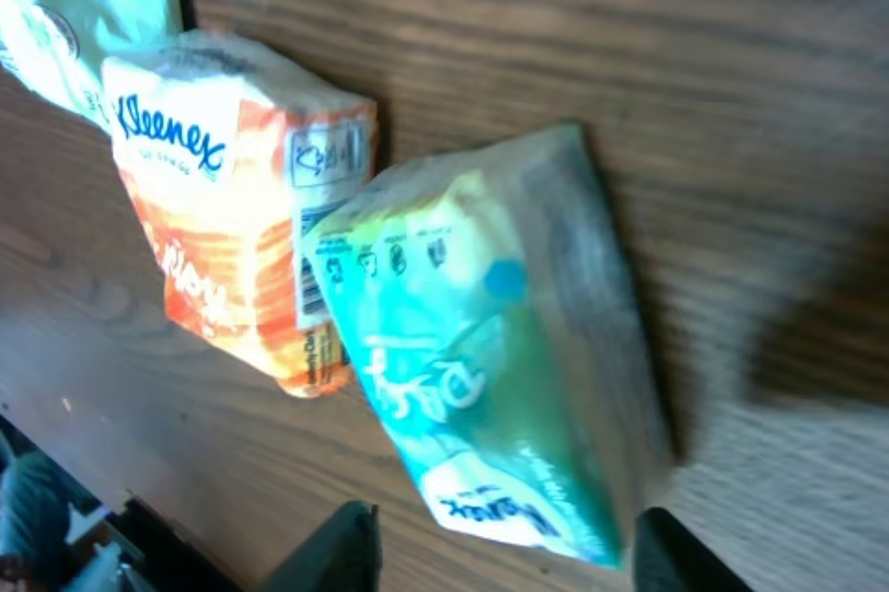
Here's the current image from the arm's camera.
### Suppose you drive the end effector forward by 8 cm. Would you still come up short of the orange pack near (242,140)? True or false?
False.

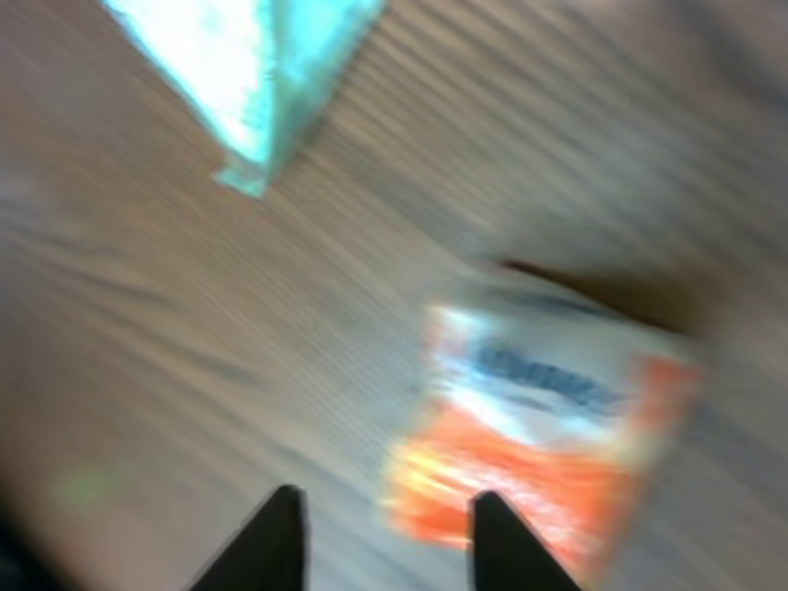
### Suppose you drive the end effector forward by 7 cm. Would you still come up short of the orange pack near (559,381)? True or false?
False.

